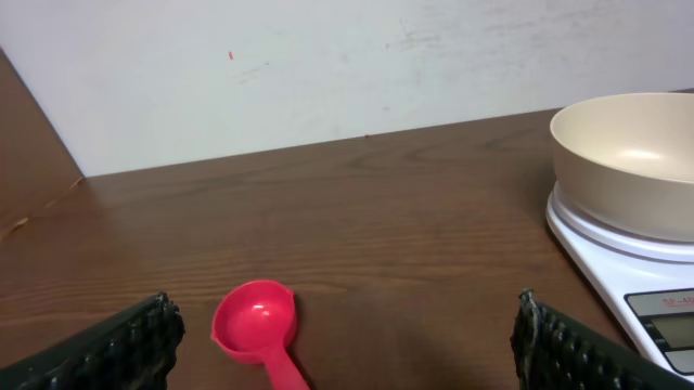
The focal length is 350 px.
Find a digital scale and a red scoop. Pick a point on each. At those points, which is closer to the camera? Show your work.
Digital scale: pixel (637, 269), depth ~ 26.0 cm
Red scoop: pixel (254, 321), depth ~ 29.2 cm
Compare the depths: 26.0 < 29.2
Answer: digital scale
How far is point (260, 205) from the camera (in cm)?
47.4
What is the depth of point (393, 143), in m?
0.568
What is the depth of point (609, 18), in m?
0.510
